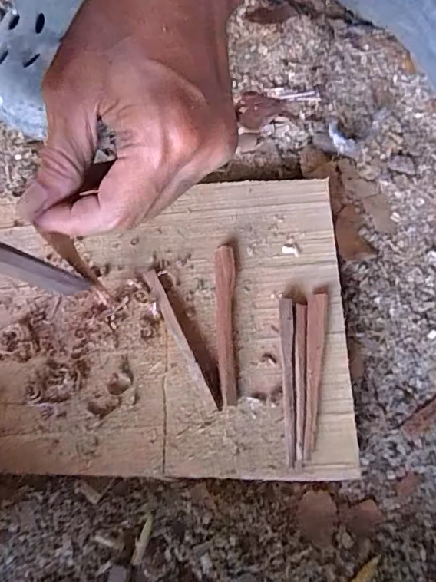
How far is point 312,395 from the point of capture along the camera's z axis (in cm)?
28.6

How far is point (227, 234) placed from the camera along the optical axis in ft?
1.056

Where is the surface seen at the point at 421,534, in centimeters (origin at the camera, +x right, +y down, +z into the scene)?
(13.4, 16.1, 29.7)

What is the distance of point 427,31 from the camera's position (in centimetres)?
35.4

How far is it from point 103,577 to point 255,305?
205mm

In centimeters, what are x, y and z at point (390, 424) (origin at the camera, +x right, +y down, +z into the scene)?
(11.8, 9.1, 30.8)

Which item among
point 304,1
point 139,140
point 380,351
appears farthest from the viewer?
point 304,1

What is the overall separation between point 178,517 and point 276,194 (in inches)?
9.27

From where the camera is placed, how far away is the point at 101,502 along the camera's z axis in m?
0.307

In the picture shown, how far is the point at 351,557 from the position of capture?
294mm

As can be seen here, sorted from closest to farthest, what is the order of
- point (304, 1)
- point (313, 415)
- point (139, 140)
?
1. point (139, 140)
2. point (313, 415)
3. point (304, 1)

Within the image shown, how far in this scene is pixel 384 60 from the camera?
39.2 cm

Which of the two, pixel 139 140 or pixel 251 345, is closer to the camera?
pixel 139 140

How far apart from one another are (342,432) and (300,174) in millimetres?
189

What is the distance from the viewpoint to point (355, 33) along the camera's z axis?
399 mm

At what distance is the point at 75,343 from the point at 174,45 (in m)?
0.198

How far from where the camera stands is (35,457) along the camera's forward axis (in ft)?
0.939

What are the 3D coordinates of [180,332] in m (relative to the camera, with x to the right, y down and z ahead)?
(-0.025, 0.027, 0.296)

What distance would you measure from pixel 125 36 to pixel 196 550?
11.73 inches

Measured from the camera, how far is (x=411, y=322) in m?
0.326

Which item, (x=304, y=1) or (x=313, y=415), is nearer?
(x=313, y=415)

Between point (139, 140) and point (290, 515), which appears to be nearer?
point (139, 140)

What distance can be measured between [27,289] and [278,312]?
17.6cm
